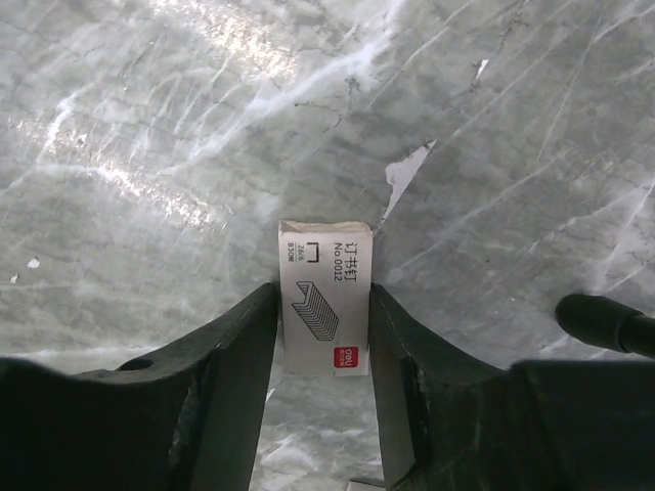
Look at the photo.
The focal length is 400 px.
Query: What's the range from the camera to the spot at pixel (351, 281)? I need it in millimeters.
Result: It's roughly 140 millimeters from the lens.
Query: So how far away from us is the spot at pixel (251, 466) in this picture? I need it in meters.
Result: I'd say 0.109 meters.
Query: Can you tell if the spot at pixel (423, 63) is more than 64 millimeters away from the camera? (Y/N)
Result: Y.
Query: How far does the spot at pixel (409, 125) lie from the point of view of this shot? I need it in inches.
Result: Roughly 5.3 inches.
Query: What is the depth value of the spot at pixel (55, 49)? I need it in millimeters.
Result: Its depth is about 122 millimeters.
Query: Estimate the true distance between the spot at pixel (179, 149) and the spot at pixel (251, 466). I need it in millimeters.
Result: approx 100 millimeters
